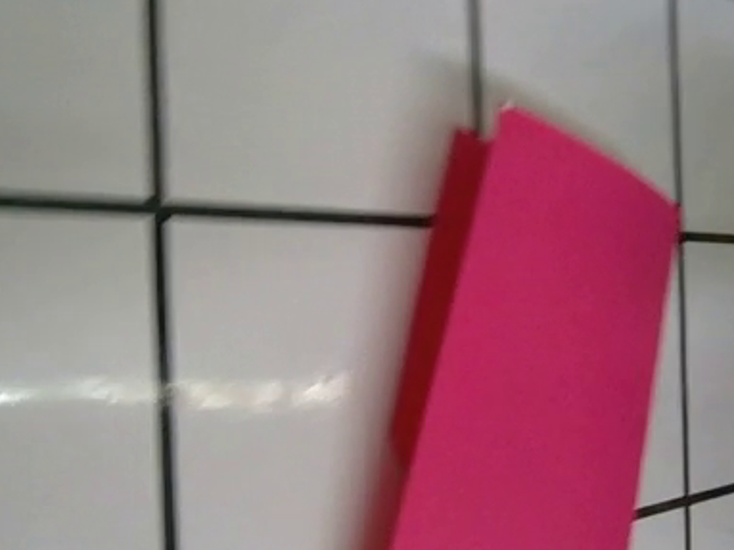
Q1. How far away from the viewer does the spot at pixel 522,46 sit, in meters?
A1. 0.25 meters

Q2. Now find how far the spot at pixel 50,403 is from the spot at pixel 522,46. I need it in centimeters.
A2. 18 centimeters

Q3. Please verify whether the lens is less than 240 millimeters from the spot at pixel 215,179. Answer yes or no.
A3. yes

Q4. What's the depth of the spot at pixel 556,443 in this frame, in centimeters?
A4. 23 centimeters

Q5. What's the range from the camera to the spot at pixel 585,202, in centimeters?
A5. 24 centimeters

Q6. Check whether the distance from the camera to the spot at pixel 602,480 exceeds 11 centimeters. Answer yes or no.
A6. yes

